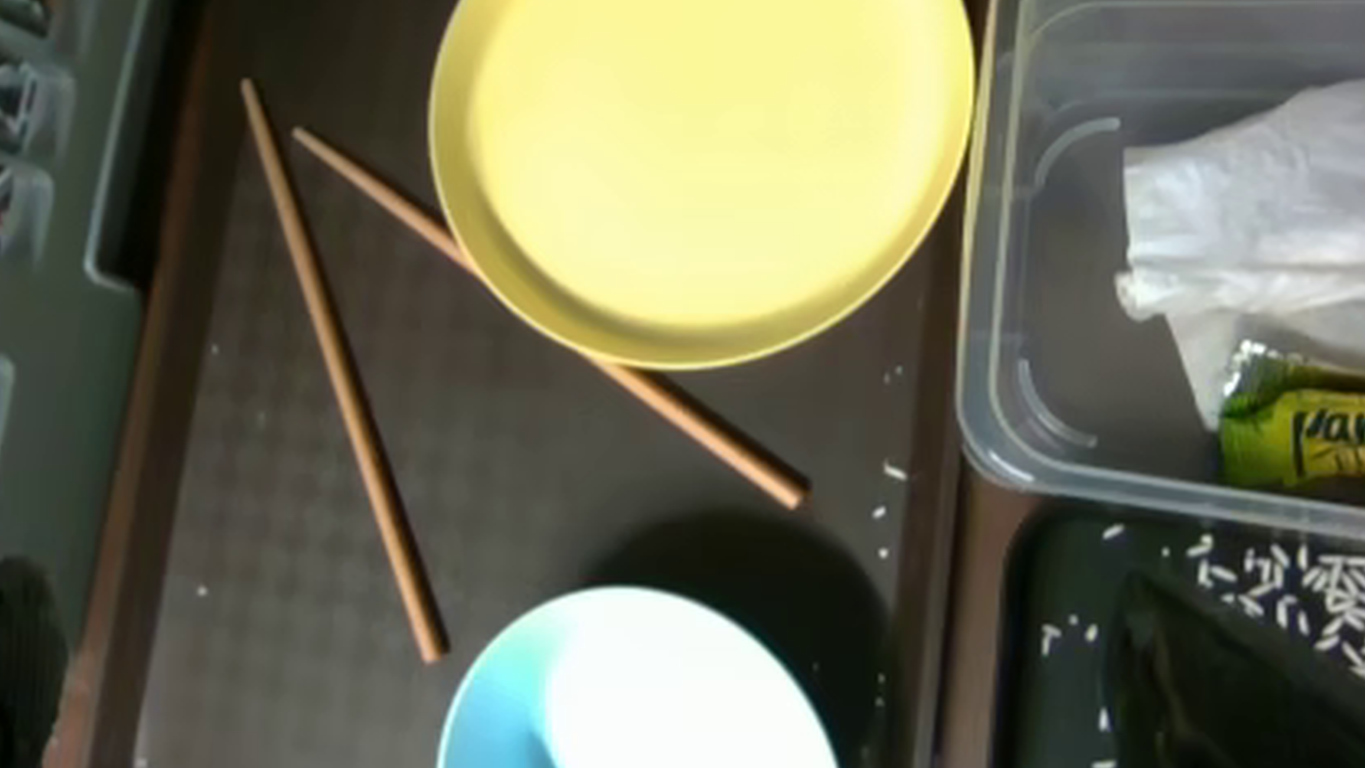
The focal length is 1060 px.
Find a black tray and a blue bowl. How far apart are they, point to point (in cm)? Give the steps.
Black tray: at (269, 736), depth ≈ 38.7 cm
Blue bowl: at (631, 743), depth ≈ 34.0 cm
Offset across the image ≈ 13.1 cm
Depth offset = 38.7 - 34.0 = 4.7 cm
Distance = sqrt(offset across the image^2 + depth offset^2) = sqrt(13.1^2 + 4.7^2) = 13.9 cm
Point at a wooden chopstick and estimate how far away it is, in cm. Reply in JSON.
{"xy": [648, 390], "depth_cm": 35.9}
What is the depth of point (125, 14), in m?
0.418
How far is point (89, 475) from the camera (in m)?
0.422
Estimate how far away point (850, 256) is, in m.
0.343
